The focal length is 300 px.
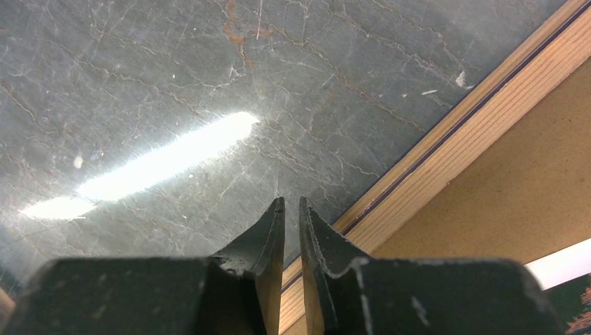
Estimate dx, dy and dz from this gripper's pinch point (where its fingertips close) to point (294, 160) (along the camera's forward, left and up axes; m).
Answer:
(0.027, -0.001, 0.022)

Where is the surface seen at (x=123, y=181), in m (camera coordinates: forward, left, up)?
(0.194, 0.111, -0.008)

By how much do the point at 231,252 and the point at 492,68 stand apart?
16.3 centimetres

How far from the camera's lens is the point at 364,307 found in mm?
31

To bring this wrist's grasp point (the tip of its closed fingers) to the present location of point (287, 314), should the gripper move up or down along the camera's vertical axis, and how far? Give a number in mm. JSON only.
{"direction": "down", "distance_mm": 69}

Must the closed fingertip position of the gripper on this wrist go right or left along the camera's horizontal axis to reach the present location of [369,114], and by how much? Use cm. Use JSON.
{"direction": "right", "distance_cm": 4.3}

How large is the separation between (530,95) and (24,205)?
1.042 feet

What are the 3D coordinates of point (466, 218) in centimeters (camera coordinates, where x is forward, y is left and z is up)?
(16.0, -9.2, -2.6)

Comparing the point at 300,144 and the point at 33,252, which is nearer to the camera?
the point at 300,144

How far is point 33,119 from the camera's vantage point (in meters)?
0.203

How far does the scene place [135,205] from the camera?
0.194 meters

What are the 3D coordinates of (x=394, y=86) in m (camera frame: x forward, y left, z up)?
(0.167, -0.056, 0.046)

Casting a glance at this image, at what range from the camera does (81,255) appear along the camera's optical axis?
0.201 metres

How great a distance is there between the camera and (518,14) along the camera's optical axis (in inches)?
6.13

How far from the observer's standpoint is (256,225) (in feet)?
0.343

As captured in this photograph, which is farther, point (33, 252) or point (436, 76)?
point (33, 252)

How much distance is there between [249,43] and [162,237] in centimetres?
13.2

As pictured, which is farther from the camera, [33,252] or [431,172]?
[33,252]

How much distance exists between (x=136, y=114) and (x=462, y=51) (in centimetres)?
19.6

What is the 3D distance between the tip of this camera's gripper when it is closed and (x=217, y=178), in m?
0.059

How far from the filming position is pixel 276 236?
9.5 cm

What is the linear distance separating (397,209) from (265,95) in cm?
9.9

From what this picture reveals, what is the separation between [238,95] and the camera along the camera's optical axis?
180 mm

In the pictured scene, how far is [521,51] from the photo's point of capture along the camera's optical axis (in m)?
0.152

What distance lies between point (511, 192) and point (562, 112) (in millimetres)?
47
